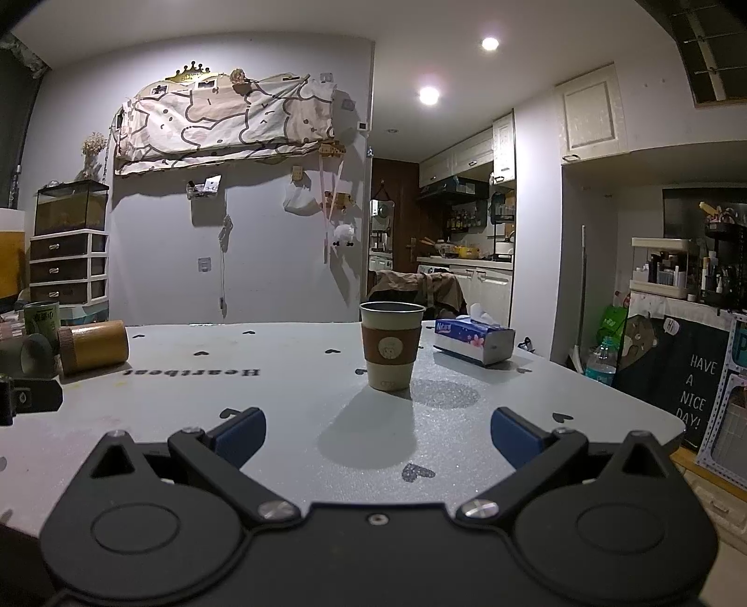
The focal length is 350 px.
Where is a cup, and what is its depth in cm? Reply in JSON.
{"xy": [390, 325], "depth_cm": 42.2}
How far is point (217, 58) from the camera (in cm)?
109.4
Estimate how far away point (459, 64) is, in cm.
146.4
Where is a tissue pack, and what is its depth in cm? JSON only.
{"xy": [475, 342], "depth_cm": 55.3}
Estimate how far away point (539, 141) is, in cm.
171.8
